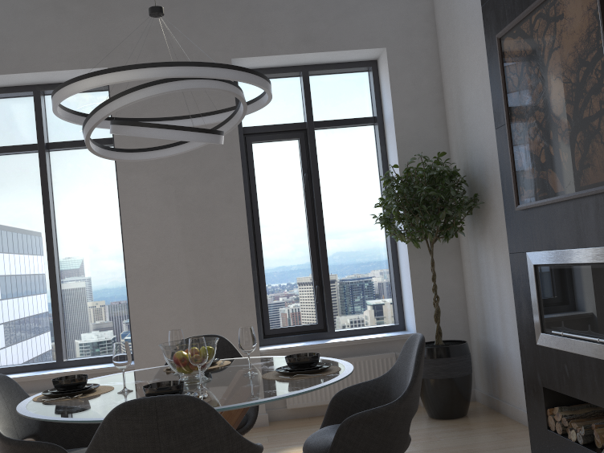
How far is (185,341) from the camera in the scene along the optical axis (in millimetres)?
3376

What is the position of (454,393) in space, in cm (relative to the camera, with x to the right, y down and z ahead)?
(112, 123, 526)

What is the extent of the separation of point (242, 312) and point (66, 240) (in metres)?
1.68

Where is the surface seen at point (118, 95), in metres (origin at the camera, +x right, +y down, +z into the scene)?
(-0.76, -0.55, 2.95)

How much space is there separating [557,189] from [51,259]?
13.6 ft

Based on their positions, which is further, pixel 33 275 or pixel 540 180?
pixel 33 275

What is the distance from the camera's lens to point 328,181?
635 centimetres

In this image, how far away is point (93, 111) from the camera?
3023 millimetres

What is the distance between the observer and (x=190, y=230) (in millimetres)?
5727

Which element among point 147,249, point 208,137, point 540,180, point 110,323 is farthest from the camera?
point 110,323

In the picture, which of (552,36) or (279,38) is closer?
(552,36)

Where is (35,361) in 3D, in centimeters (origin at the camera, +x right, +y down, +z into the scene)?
(-225, 115, 597)

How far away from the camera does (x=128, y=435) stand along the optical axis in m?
2.20

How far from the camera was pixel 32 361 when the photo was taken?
19.6ft

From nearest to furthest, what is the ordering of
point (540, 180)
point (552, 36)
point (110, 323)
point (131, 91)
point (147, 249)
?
point (131, 91), point (552, 36), point (540, 180), point (147, 249), point (110, 323)

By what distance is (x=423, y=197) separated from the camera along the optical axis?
519cm

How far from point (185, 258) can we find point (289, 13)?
220cm

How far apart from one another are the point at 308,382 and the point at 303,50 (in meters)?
3.68

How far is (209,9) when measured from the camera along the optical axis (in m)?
5.86

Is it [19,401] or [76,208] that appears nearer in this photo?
[19,401]

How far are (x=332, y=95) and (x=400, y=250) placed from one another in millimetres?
1519

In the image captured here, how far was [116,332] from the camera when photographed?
19.9 ft

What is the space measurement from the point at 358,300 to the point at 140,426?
4242 millimetres
